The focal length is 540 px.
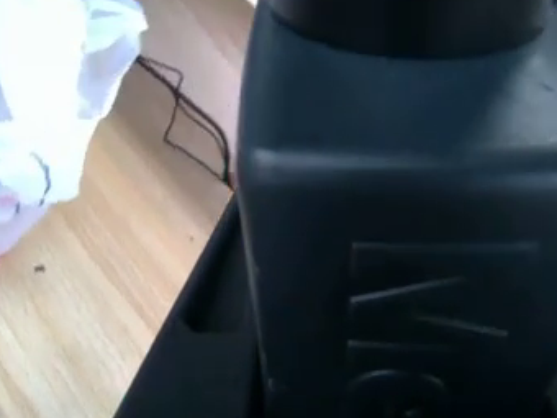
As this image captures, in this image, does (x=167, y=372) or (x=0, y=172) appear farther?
(x=0, y=172)

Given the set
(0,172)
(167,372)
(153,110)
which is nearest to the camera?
(167,372)

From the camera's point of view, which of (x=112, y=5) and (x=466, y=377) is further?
(x=112, y=5)

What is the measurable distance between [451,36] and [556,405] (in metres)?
0.049

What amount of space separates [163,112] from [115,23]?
0.205 meters

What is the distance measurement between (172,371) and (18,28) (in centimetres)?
30.4

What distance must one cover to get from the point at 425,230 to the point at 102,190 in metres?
0.384

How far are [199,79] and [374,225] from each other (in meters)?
0.601

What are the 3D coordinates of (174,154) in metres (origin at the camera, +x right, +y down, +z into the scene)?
(-0.098, -0.052, 0.523)

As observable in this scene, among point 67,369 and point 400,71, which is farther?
point 67,369

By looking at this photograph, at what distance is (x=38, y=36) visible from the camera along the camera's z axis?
1.024 feet

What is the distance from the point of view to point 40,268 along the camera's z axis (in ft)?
1.028

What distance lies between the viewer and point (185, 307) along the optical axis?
8.4cm

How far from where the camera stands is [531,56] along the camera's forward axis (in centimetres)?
5.4

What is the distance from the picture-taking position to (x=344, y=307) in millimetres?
57

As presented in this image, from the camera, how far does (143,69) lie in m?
0.610

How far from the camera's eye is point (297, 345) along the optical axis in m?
0.061

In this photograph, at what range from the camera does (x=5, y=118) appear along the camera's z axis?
36.4cm

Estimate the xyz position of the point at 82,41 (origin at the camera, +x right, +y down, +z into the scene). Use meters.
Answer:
(-0.112, -0.096, 0.317)

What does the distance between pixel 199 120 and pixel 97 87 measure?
27.7cm

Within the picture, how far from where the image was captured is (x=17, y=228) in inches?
11.61

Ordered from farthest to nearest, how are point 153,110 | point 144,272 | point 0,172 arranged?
1. point 153,110
2. point 144,272
3. point 0,172

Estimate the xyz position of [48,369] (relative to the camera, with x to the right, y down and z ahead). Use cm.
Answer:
(-10.8, 7.6, 26.9)
